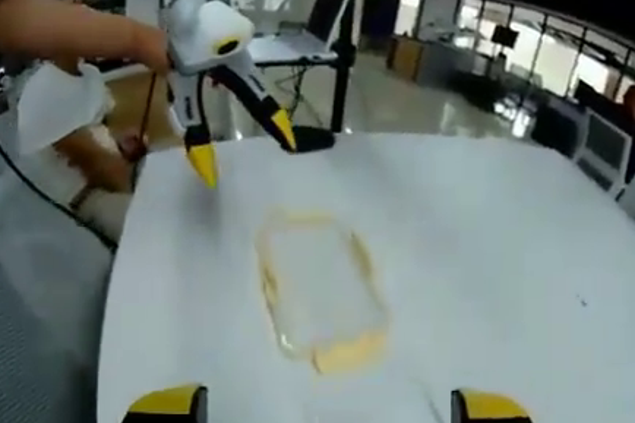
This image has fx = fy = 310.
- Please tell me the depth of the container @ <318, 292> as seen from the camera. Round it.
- 31 cm.
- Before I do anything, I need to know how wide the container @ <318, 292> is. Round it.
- 12 cm.
